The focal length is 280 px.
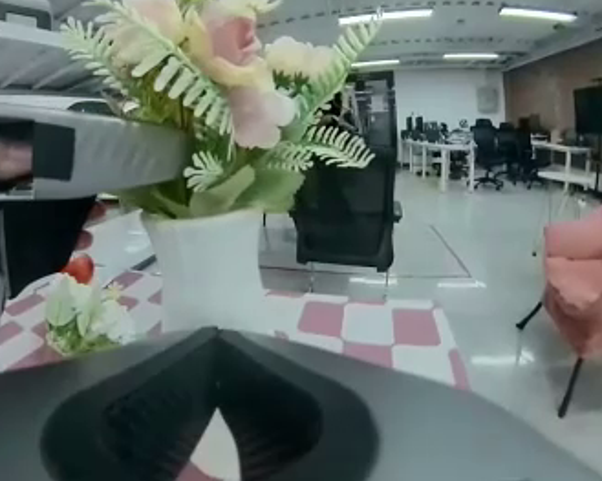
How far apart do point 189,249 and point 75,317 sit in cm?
31.7

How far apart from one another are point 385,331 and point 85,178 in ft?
1.360

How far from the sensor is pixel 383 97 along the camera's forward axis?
191.28 inches

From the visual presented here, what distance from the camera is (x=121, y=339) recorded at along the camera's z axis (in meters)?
0.294

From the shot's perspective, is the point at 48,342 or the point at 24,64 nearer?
the point at 48,342

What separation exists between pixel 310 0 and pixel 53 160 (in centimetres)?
429.2

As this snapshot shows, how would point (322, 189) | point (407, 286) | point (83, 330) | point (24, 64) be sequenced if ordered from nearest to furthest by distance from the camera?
point (83, 330) → point (24, 64) → point (322, 189) → point (407, 286)

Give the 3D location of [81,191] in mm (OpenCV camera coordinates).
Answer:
(-84, -17, 84)

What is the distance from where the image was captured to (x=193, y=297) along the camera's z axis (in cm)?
15.2

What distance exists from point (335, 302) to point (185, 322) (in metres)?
0.352

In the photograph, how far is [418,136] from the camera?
5.124 metres

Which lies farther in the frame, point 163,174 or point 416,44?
point 416,44

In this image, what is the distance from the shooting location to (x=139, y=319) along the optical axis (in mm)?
413

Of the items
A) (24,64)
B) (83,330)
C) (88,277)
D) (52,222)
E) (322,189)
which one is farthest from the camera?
(322,189)

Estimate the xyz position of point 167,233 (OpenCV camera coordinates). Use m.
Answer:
(-0.070, -0.003, 0.134)

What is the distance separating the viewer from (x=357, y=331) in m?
0.411

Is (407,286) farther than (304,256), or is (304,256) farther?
(407,286)

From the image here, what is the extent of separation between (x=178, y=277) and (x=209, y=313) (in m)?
0.029

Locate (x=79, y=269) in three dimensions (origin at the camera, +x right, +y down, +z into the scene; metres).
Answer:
(-0.450, 0.078, 0.458)

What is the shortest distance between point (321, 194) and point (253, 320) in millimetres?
1184

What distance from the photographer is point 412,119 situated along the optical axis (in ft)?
17.033

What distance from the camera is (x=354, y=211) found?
52.77 inches

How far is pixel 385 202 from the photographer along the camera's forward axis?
4.191 feet
